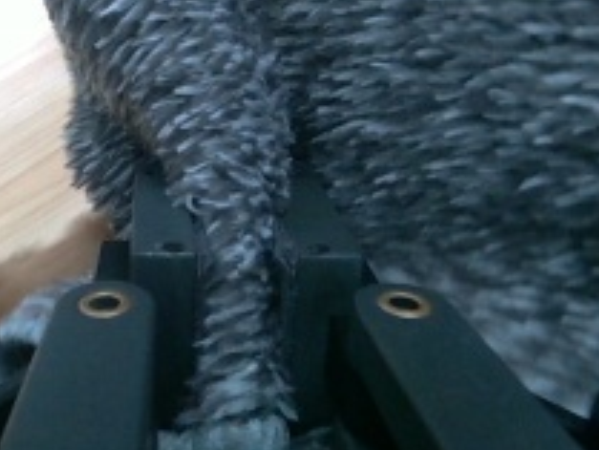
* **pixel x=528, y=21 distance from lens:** 0.100 meters
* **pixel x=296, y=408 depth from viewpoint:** 0.091 meters
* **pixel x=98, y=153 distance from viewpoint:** 0.118 meters
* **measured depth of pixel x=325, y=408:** 0.092 meters
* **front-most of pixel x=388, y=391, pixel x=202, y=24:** Pixel x=388, y=391
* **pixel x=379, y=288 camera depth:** 0.085 meters
